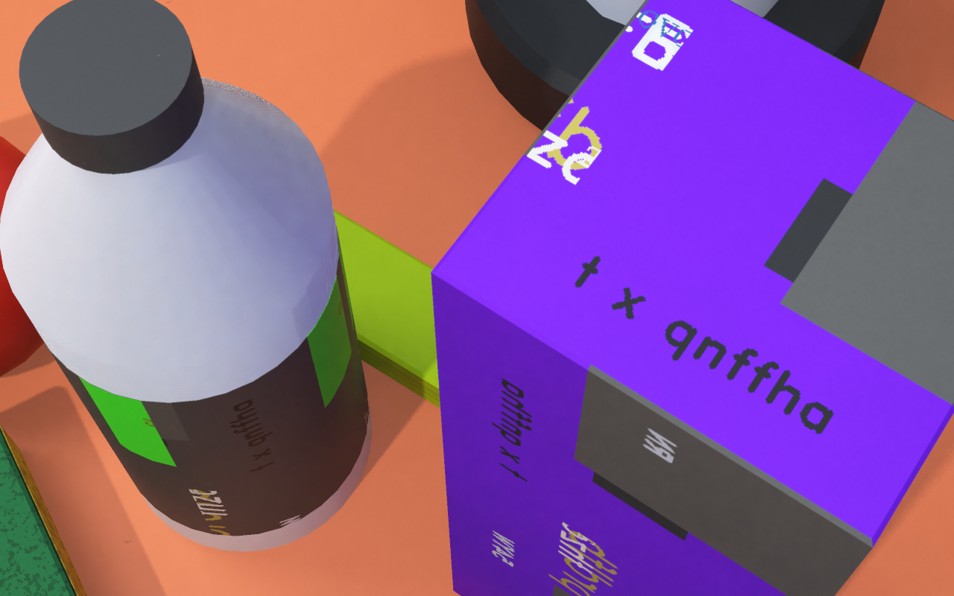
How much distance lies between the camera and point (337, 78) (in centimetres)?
48.4

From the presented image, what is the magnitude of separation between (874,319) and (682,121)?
45 mm

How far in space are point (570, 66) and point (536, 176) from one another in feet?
0.670

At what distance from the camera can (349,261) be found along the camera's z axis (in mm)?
437

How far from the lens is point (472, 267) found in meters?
0.239

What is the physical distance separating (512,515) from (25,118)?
0.786ft

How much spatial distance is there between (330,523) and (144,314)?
0.463 ft

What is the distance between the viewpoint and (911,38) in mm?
490

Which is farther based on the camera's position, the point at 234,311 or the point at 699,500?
the point at 234,311

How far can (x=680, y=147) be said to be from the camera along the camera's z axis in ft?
0.815

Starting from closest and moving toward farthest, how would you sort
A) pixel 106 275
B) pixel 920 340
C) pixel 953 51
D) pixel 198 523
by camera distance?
1. pixel 920 340
2. pixel 106 275
3. pixel 198 523
4. pixel 953 51

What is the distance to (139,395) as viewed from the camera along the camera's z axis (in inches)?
12.48

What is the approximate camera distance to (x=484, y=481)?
313 mm

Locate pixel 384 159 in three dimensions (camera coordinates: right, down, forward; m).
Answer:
(-0.028, -0.043, 0.472)

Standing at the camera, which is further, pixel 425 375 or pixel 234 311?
pixel 425 375

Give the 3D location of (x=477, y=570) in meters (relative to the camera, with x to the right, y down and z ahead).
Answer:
(0.000, 0.067, 0.377)

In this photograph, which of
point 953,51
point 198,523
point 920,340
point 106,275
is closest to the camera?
point 920,340

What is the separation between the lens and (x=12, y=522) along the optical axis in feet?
1.283

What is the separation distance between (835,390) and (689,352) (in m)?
0.022

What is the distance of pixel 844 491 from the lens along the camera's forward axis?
22.3 centimetres

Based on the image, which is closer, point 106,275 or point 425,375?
point 106,275

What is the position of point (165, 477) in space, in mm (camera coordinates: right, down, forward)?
(-75, 43, 367)

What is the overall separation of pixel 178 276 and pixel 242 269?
0.042ft
